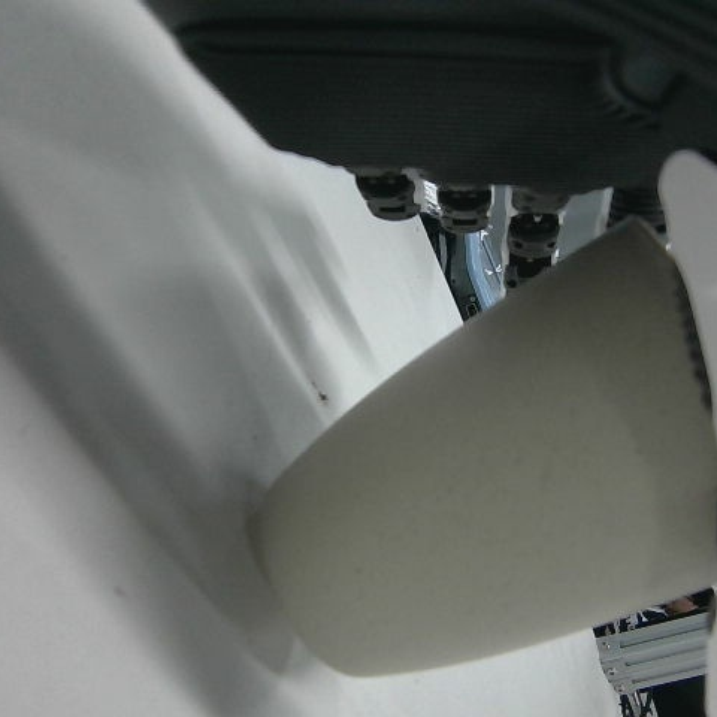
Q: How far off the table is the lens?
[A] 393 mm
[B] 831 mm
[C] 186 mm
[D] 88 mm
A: D
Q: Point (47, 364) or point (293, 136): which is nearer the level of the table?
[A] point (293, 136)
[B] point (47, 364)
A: B
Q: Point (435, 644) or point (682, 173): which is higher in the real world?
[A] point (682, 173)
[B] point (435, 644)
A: A
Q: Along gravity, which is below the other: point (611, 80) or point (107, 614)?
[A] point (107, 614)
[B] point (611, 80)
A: A
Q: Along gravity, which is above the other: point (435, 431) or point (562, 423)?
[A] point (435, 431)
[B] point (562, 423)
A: B
